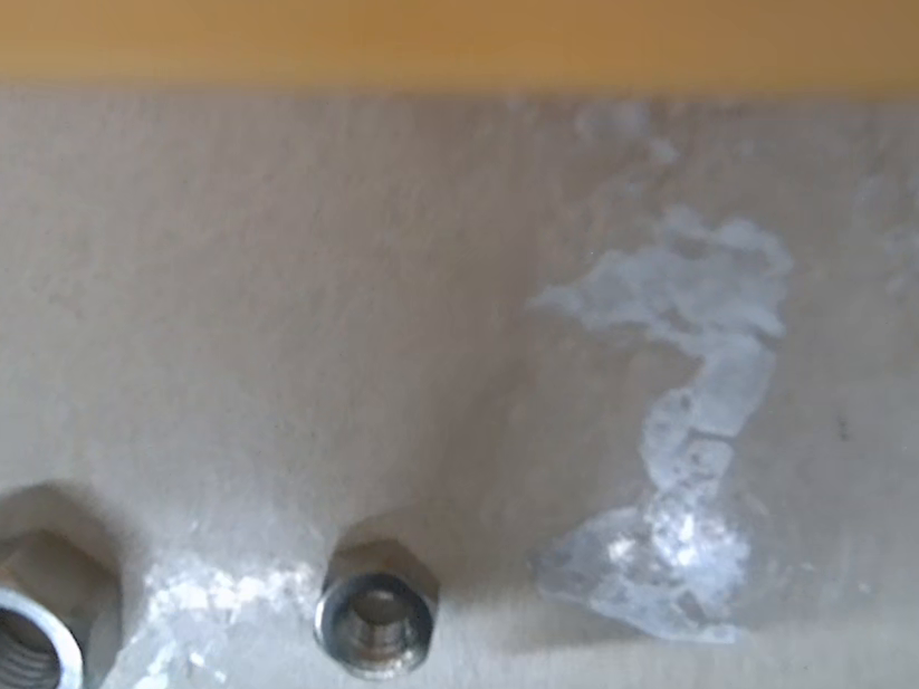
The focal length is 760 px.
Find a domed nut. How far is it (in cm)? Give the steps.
Pixel: (379, 599)
Edge pixels: (320, 597), (435, 622)
Apparent size = sqrt((435 - 320)^2 + (622 - 597)^2) = 118 px
Actual size ≈ 1.7 cm
Depth = focal length * actual size / apparent size = 760 * 1.7 / 118 = 10.9 cm
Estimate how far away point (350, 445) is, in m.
0.110
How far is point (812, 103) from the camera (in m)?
0.093
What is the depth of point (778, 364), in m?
0.103
